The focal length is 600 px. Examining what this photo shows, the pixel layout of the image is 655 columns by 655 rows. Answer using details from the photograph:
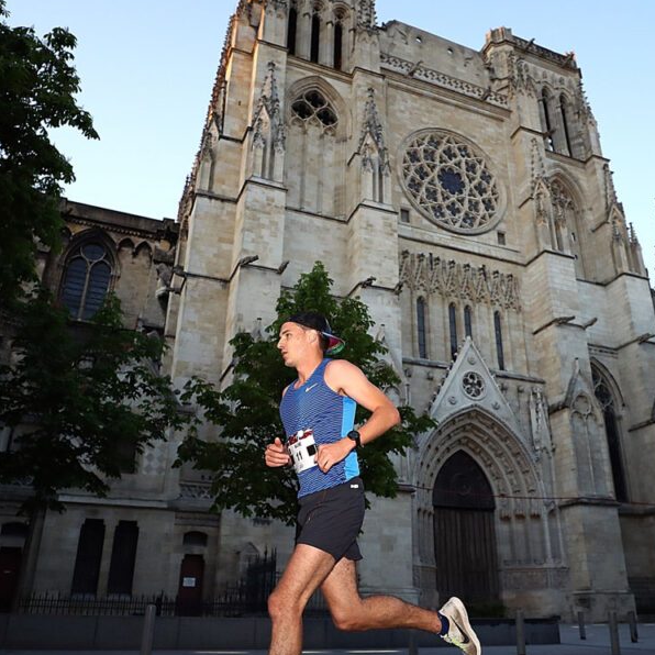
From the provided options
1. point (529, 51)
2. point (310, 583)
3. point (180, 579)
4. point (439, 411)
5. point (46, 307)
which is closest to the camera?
point (310, 583)

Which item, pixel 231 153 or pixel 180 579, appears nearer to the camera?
pixel 180 579

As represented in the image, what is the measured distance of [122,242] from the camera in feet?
83.5

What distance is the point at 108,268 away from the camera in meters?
24.9

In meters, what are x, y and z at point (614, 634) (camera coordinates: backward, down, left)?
(-8.98, 4.66, -4.36)

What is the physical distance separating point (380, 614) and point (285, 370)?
10.4 metres

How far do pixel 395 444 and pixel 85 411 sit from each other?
6.21 m

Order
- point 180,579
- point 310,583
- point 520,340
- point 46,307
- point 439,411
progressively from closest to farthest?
point 310,583
point 46,307
point 180,579
point 439,411
point 520,340

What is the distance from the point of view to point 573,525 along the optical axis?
19.9m

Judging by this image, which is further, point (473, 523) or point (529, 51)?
point (529, 51)

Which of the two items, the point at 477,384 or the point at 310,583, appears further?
the point at 477,384

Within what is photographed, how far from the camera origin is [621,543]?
2032 centimetres

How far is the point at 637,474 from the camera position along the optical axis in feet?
76.2

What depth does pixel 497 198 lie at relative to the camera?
27.5 meters

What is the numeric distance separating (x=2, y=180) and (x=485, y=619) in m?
12.6

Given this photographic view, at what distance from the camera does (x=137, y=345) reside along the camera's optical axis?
13964 mm

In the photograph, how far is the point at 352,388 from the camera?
9.27 feet

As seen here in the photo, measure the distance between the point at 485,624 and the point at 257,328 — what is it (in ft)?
33.4

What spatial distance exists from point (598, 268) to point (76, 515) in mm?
23639

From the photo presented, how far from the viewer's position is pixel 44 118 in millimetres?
9685

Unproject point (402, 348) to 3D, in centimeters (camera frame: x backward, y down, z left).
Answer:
(-2200, 79, -276)

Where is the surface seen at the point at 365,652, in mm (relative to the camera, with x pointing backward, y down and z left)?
(-10698, 5857, -684)

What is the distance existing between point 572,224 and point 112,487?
23.4 metres
